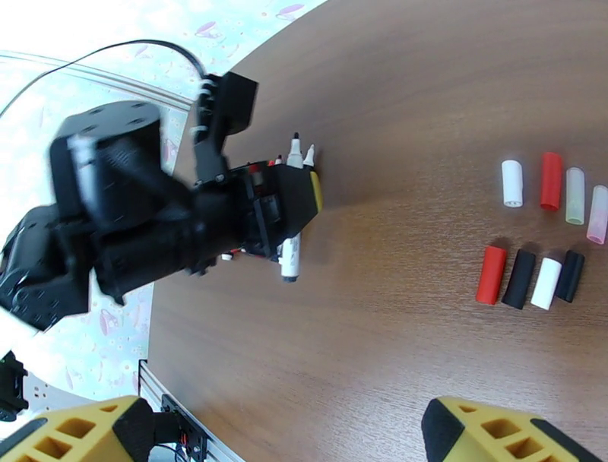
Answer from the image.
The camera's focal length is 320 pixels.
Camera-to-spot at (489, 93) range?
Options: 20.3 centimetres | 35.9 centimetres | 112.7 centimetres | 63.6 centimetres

20.3 centimetres

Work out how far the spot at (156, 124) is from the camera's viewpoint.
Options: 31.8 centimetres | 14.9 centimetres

14.9 centimetres

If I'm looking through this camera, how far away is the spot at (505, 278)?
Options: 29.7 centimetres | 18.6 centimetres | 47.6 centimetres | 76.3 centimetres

18.6 centimetres

